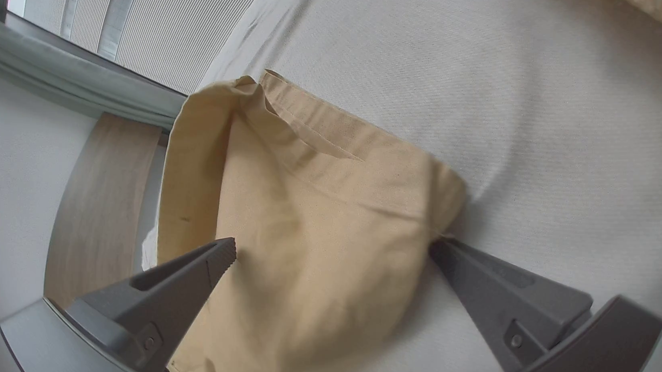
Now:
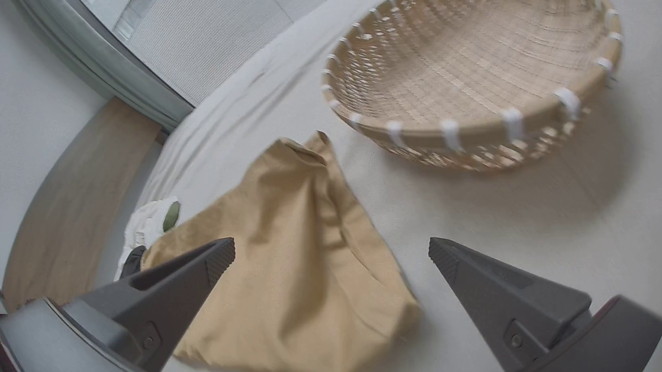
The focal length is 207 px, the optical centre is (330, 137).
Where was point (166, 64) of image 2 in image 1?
[147, 60]
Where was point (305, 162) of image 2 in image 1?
moved
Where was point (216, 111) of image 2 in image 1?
hidden
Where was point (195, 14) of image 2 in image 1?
out of view
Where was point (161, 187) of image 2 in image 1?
hidden
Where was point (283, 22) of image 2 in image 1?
out of view
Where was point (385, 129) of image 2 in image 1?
moved
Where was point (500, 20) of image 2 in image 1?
out of view
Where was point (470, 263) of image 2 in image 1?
on the gripper
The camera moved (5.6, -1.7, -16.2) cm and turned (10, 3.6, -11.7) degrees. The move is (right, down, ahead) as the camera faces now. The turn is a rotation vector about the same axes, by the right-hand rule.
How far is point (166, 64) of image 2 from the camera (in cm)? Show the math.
In image 1: (147, 60)
Lens distortion: too large to triangulate
Depth ≈ 103.8 cm
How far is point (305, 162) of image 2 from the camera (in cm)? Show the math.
In image 1: it moved, so can't triangulate
Depth ≈ 21.0 cm
